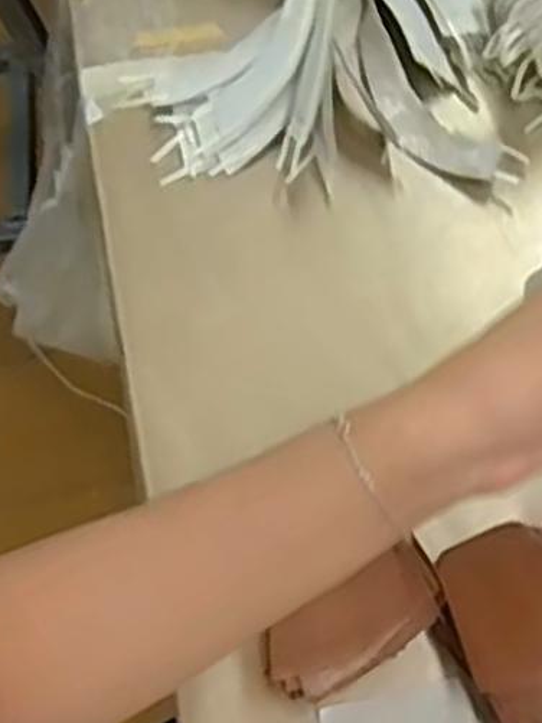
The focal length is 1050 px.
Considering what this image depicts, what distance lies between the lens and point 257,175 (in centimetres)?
58.0

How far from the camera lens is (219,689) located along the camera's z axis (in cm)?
45.7

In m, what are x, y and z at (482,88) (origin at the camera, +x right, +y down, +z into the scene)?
(0.118, -0.150, 0.590)

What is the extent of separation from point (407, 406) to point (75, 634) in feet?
0.471

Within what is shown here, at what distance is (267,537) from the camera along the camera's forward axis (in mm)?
378

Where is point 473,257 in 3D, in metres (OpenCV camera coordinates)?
(0.105, -0.053, 0.543)

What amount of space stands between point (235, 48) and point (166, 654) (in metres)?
0.357

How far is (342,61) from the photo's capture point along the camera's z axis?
0.608 metres

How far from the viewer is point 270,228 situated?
56.8cm

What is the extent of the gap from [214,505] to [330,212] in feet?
0.763

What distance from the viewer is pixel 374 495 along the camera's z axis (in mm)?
366

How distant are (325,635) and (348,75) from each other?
32.5cm

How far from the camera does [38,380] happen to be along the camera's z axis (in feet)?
4.523

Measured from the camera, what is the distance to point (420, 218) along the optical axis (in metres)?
0.553

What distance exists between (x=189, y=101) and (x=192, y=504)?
0.294 m

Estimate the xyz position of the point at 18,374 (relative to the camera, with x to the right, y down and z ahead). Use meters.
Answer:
(-0.313, 0.021, 1.374)

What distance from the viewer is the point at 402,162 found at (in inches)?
22.25
